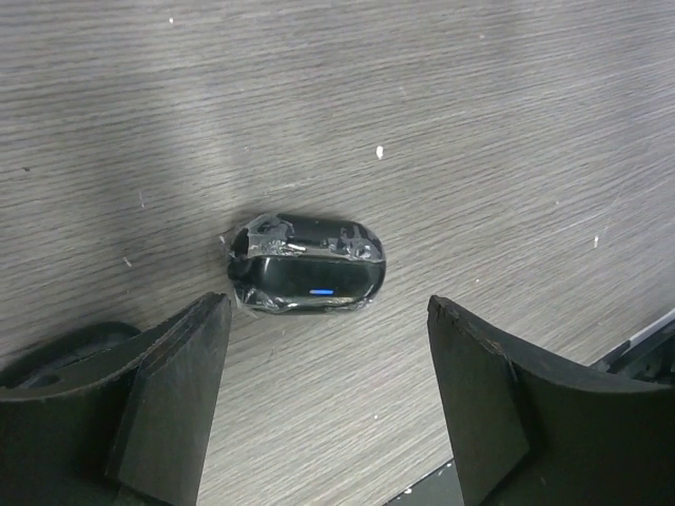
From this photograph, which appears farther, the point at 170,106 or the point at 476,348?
the point at 170,106

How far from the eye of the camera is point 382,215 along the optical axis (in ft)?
0.64

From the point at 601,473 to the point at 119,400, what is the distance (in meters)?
0.08

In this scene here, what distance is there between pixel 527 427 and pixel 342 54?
0.15 m

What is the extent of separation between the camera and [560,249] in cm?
26.4

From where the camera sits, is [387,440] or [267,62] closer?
[267,62]

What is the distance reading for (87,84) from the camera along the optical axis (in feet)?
0.43

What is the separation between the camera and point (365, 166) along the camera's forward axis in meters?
0.19

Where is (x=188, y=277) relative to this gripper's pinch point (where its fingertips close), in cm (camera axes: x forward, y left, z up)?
(0.9, 5.4, 1.0)

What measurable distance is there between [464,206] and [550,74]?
0.09 meters

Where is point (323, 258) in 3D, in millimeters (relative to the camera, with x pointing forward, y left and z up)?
(156, 6, -1)

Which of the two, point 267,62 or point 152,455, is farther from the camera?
point 267,62

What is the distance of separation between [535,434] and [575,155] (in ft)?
0.77

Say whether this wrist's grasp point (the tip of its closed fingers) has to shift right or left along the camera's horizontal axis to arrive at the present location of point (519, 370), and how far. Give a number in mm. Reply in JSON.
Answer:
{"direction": "right", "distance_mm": 39}

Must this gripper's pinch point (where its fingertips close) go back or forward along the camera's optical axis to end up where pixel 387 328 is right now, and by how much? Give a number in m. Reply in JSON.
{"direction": "forward", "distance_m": 0.060}

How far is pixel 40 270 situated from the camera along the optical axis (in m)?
0.14

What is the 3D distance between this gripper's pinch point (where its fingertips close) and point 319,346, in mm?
49

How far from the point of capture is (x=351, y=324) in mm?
198

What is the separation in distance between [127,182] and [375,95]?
0.11 metres

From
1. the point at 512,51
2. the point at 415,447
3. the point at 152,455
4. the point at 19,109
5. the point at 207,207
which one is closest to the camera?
the point at 152,455

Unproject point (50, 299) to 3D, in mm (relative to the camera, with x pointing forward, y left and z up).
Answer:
(138, 97, -15)

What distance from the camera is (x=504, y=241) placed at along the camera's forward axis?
9.36 inches

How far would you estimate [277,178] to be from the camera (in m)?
0.17

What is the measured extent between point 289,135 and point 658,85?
27.4 cm

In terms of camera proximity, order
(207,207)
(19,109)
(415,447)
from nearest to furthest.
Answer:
(19,109)
(207,207)
(415,447)

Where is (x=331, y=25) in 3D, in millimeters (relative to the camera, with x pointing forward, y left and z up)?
(166, 3, 93)

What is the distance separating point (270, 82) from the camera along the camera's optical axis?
0.16m
